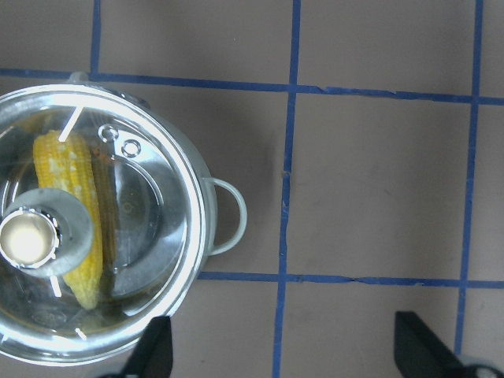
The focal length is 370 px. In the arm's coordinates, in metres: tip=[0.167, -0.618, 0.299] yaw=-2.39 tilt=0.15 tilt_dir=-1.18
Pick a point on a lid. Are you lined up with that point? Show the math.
Lid: at (104, 230)
Spot straight below the gripper: (251, 243)
Gap right in the image ≈ -0.159 m
Gap up in the image ≈ 0.024 m
Image right, in the arm's axes = (cos(yaw), sin(yaw)) = (cos(-2.39), sin(-2.39)) = (-0.731, -0.683)
Image up, in the arm's axes = (-sin(yaw), cos(yaw)) = (0.683, -0.731)
Move = gap right × image right + gap up × image up = -0.159 × (-0.731, -0.683) + 0.024 × (0.683, -0.731) = (0.133, 0.091) m
Target = tip + move = (0.167, -0.618) + (0.133, 0.091) = (0.300, -0.527) m
Distance to move = √(0.133² + 0.091²) = 0.161 m
Lined up (within 0.02 m)? 0.161 ≥ 0.02, so no
